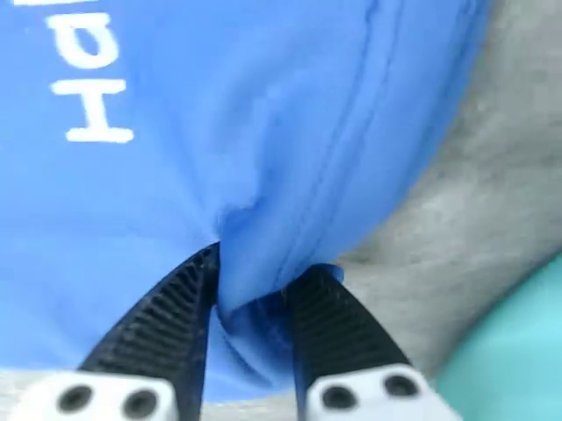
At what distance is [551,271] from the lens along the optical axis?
5.39 inches

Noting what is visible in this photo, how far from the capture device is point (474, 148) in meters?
0.120

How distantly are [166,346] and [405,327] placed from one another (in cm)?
11.3

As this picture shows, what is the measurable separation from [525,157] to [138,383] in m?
0.120

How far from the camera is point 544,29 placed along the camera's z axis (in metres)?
0.101

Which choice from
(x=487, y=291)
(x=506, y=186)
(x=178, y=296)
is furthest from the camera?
(x=487, y=291)

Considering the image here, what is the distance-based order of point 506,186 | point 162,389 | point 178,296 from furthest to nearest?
point 506,186 → point 178,296 → point 162,389

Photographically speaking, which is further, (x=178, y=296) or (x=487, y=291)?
(x=487, y=291)

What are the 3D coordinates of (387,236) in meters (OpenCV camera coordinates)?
(0.039, 0.011, 0.141)

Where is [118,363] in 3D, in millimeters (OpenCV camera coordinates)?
(-33, 33, 84)

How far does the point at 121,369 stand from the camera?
8.2cm

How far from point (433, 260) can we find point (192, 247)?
3.39 inches

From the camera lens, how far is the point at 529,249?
0.140 m

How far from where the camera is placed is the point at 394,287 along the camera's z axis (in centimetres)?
15.5

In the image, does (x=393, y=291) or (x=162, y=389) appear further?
(x=393, y=291)

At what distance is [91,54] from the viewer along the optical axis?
0.100 m

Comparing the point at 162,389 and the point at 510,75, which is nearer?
the point at 162,389

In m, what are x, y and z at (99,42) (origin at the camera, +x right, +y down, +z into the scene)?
(-0.043, -0.040, 0.098)

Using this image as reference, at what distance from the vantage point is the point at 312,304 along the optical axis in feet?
0.351

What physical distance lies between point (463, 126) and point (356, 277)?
6.7 cm

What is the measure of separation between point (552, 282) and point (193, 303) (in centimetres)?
12.0

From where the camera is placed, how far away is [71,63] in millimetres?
102

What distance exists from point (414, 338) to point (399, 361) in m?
0.095
